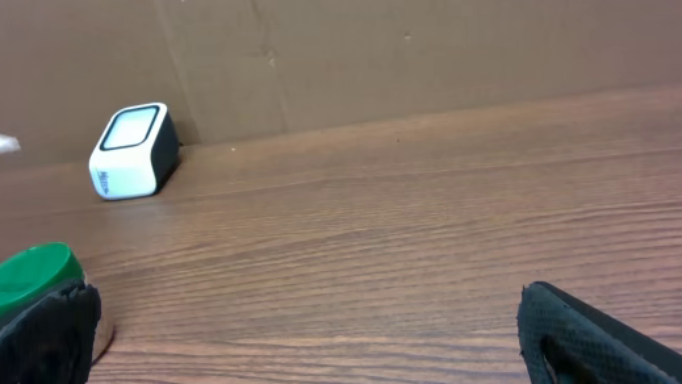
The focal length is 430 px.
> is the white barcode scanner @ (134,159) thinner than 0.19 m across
Yes
